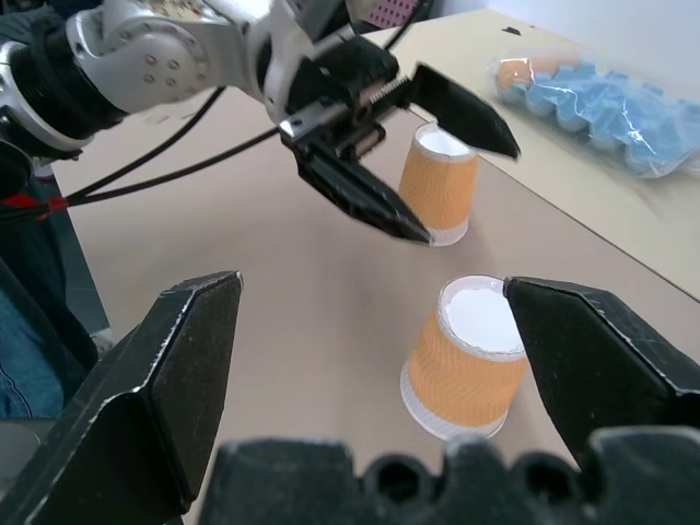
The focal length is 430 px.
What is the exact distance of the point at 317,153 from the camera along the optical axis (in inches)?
8.34

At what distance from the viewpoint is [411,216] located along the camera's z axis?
0.679 ft

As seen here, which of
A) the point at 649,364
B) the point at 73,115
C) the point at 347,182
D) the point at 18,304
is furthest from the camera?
the point at 18,304

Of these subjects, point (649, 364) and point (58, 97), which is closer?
point (649, 364)

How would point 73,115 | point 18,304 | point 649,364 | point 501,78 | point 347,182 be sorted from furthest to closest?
point 18,304 → point 501,78 → point 73,115 → point 347,182 → point 649,364

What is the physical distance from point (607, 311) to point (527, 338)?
0.077ft

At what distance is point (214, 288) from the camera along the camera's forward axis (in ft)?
0.277

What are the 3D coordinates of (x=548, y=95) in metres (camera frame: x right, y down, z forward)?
(0.239, -0.189, 0.495)

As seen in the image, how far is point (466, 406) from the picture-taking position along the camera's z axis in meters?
0.244

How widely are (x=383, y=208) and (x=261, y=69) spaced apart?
10.6 centimetres

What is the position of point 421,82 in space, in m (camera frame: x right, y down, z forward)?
(0.046, -0.103, 0.250)

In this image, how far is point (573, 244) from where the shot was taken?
376mm

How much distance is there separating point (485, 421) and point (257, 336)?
156 millimetres

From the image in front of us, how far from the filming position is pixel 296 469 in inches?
1.86

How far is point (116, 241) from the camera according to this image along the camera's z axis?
35.5 centimetres

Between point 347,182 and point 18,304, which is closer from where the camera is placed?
point 347,182

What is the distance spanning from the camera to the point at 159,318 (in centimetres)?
6.9

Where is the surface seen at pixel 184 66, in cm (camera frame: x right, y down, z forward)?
(-8.8, -10.8, 24.1)

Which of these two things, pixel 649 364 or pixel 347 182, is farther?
pixel 347 182

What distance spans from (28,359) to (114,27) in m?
0.667

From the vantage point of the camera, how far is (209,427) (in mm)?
75

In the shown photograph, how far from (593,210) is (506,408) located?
248 millimetres

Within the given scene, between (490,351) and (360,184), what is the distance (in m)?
0.105
